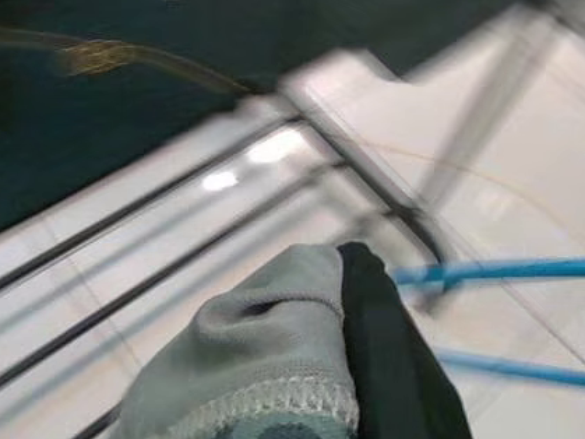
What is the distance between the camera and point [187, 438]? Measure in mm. about 71 mm
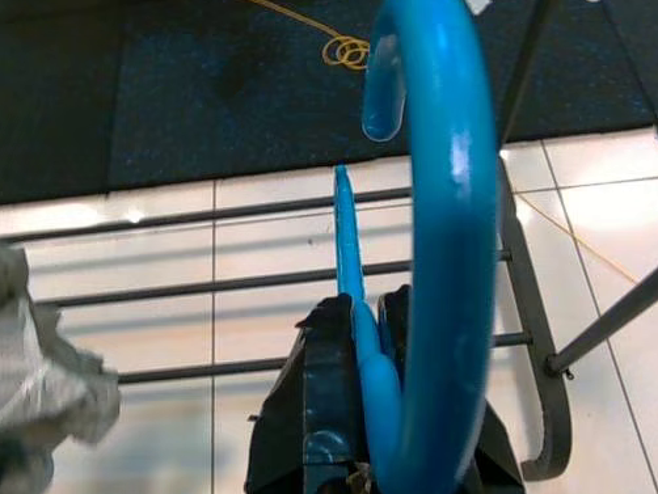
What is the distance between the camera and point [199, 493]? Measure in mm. about 666 mm
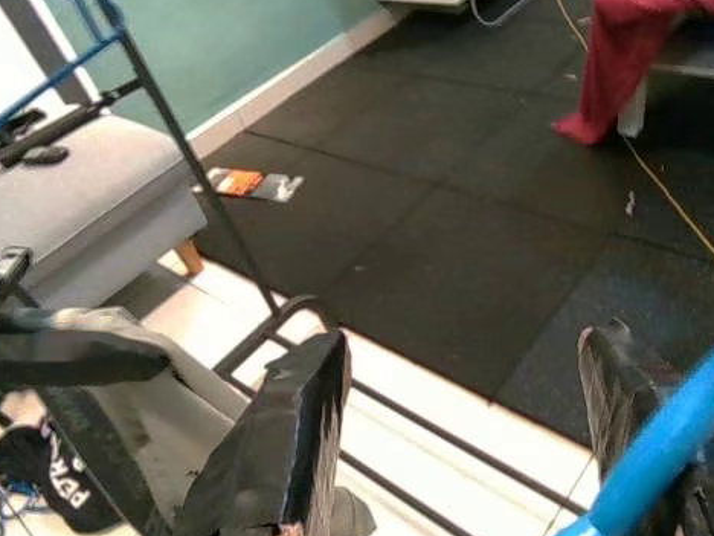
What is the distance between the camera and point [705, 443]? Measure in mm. about 68 mm
